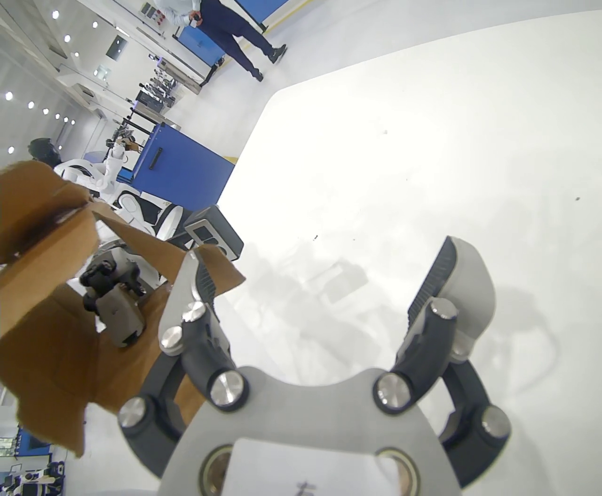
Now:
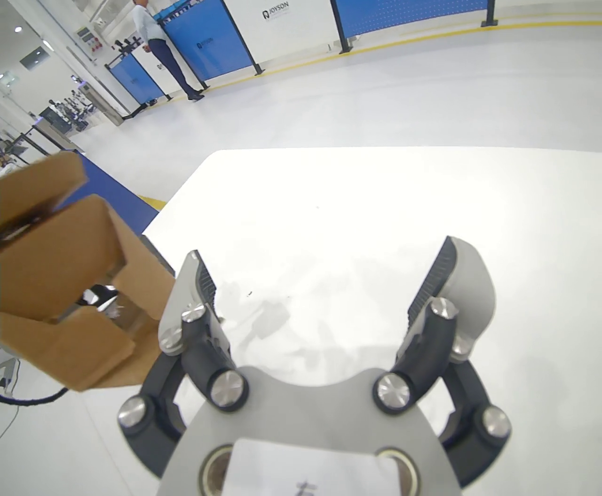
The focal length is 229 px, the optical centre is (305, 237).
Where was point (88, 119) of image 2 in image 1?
[174, 94]
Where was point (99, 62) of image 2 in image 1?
[167, 34]
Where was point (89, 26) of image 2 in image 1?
[148, 1]
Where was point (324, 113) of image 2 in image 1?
[405, 14]
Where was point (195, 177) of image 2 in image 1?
[261, 128]
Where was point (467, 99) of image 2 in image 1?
out of view
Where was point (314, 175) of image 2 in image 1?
[388, 94]
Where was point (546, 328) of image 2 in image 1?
out of view
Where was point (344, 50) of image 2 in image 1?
out of view
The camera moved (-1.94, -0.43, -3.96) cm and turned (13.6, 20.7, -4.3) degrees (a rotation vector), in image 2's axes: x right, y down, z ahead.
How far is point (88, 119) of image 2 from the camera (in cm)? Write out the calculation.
Match in image 1: (174, 94)
Lens distortion: too large to triangulate
Depth ~ 441.3 cm
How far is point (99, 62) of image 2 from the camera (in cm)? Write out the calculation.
Match in image 1: (167, 34)
Lens distortion: too large to triangulate
Depth ~ 399.0 cm
